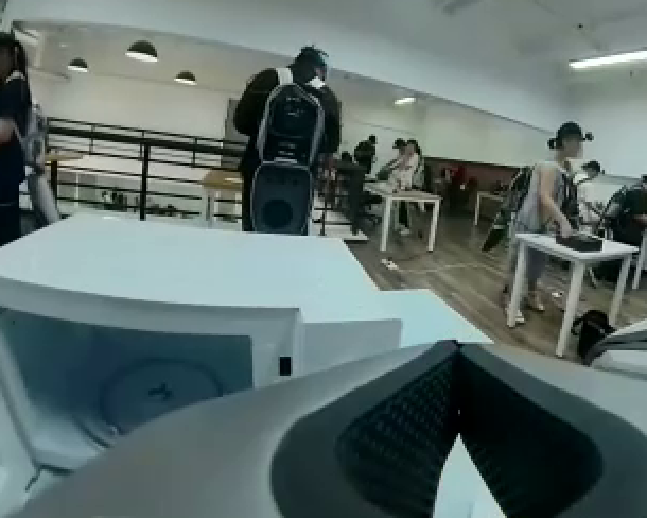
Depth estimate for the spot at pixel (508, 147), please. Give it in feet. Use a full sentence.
The distance between the camera and the spot at pixel (508, 147) comes out to 15.6ft.
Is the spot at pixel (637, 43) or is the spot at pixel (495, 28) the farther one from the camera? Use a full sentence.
Between the spot at pixel (637, 43) and the spot at pixel (495, 28), the one lying at greater depth is the spot at pixel (495, 28).
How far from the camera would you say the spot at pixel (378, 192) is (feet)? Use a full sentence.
The distance from the camera to the spot at pixel (378, 192) is 13.0ft.
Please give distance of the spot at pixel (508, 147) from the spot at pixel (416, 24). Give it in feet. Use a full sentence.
A straight line from the spot at pixel (508, 147) to the spot at pixel (416, 24) would be 9.3ft long.
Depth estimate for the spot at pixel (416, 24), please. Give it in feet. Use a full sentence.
The camera is separated from the spot at pixel (416, 24) by 10.8ft.
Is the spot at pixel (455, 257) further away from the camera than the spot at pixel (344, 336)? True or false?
True
